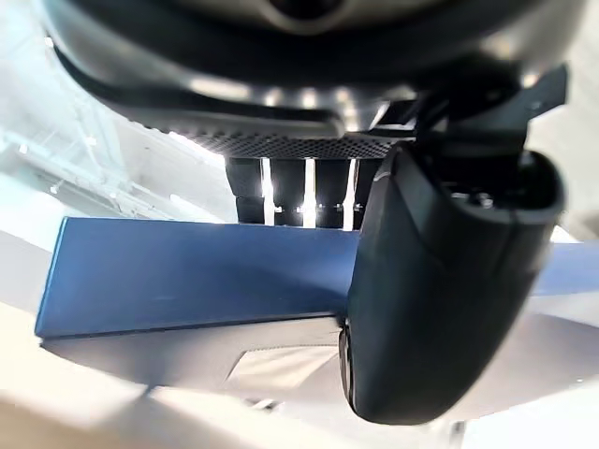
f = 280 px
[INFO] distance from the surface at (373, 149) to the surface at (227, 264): 60 mm
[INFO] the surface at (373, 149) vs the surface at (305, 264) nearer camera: the surface at (373, 149)
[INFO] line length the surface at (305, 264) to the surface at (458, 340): 55 mm
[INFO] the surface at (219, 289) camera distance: 93 mm
